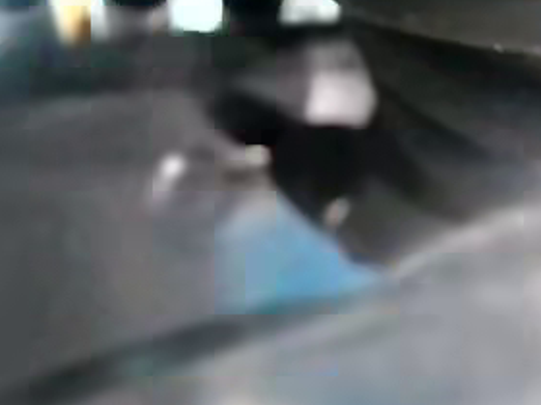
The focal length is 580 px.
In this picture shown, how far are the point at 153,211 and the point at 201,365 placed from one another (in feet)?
0.114

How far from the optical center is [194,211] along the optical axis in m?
0.128

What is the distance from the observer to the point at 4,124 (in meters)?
0.113

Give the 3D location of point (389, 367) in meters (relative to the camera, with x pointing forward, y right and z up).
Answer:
(0.145, 0.028, -0.040)

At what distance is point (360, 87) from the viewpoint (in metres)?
0.125

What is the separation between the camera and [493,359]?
0.162 metres

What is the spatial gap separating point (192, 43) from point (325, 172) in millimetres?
42

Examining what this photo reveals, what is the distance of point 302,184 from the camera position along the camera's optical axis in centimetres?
10.8

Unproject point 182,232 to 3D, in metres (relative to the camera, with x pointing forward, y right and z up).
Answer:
(0.126, -0.019, -0.007)

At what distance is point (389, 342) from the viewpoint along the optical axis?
5.79 inches

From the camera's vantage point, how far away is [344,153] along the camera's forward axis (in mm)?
95

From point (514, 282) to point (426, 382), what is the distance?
0.133 ft

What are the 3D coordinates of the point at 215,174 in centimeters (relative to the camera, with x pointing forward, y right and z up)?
(12.9, -1.2, 0.6)

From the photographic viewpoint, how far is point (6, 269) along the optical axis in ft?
0.363

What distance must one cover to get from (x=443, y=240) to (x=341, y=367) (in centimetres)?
5.9

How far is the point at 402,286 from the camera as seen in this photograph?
15.3 cm
